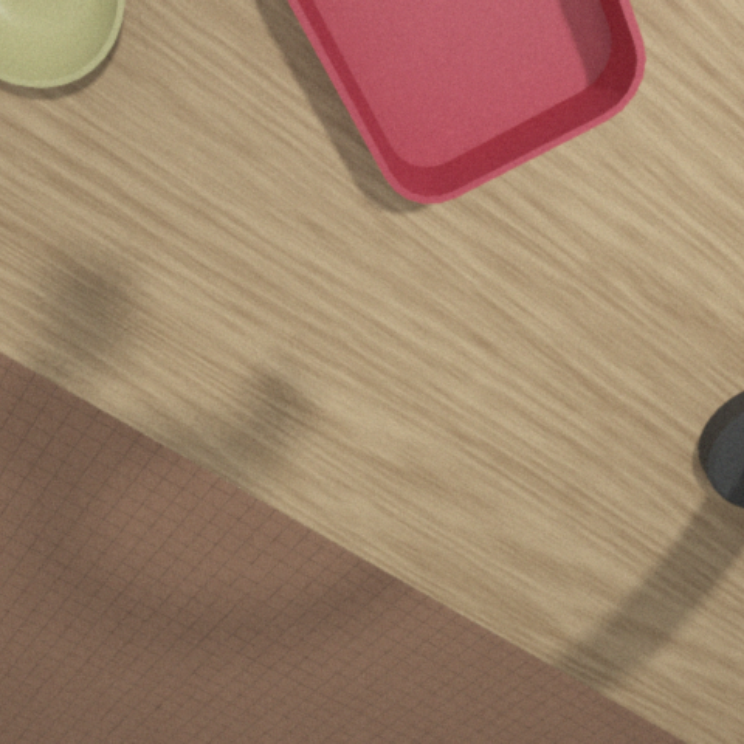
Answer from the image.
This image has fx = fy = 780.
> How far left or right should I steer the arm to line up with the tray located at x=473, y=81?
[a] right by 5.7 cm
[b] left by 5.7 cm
[a] right by 5.7 cm
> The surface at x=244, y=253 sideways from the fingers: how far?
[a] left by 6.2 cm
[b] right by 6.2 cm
[a] left by 6.2 cm
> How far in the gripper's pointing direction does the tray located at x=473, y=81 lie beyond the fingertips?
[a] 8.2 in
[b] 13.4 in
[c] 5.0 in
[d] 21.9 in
[b] 13.4 in
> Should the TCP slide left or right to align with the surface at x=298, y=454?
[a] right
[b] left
[b] left
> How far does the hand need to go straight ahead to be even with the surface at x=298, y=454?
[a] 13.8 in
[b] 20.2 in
[a] 13.8 in
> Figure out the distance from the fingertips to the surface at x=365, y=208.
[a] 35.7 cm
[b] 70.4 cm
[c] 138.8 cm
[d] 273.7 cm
[a] 35.7 cm
